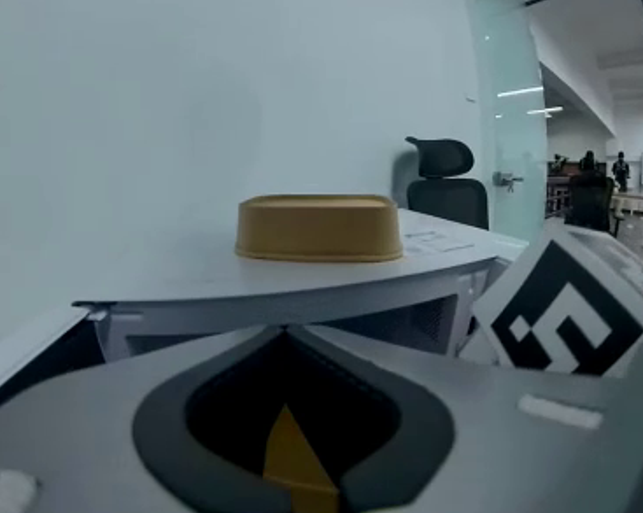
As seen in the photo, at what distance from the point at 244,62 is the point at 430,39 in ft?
2.929

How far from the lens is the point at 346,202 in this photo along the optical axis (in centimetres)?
24.6

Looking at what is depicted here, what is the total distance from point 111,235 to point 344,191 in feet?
2.494

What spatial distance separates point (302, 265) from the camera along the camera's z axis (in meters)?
0.221

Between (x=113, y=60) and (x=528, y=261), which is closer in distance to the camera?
(x=528, y=261)

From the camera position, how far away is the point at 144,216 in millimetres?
642

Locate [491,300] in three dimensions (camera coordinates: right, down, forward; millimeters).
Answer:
(87, 25, 129)

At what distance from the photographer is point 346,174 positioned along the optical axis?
898 mm

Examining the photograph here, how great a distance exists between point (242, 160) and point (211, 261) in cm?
59.7

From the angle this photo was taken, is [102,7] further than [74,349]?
Yes

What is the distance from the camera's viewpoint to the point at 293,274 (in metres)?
0.205

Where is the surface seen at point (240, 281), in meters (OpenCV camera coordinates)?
(-0.058, 0.019, 0.188)

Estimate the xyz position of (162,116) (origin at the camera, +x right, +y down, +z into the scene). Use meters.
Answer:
(-0.443, -0.378, 0.583)

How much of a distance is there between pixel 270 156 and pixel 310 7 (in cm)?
57.3

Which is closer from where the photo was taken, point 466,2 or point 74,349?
point 74,349

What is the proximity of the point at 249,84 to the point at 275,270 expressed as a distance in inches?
28.27

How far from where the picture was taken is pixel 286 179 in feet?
2.644

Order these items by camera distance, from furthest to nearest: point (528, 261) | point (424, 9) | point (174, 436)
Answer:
point (424, 9), point (528, 261), point (174, 436)

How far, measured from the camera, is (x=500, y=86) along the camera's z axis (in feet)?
3.852

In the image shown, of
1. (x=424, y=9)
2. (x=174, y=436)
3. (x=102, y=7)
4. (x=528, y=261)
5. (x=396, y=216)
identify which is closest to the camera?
(x=174, y=436)

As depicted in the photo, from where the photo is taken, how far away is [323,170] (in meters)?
0.855

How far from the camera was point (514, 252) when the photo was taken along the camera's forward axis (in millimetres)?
239

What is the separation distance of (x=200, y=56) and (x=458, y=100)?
1.157 meters
